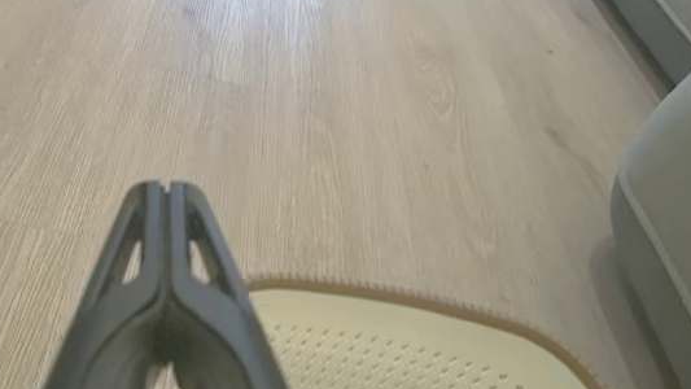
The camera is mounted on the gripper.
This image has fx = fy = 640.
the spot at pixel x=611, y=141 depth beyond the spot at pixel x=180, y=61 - 0.161 m
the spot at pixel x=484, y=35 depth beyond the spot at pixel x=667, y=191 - 0.470 m
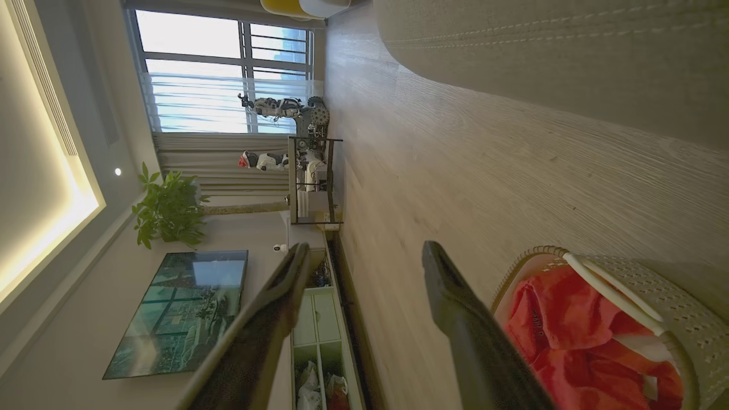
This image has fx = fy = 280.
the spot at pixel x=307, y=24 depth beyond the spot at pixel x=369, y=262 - 1.380 m
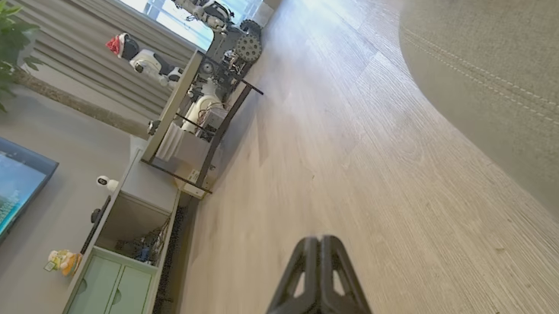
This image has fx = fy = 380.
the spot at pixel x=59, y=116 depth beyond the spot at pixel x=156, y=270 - 1.237 m
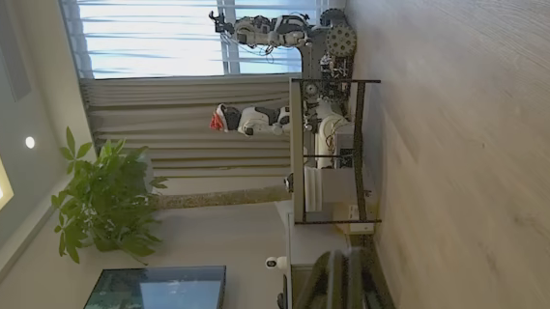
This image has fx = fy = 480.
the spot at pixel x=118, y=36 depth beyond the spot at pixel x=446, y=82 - 2.698 m
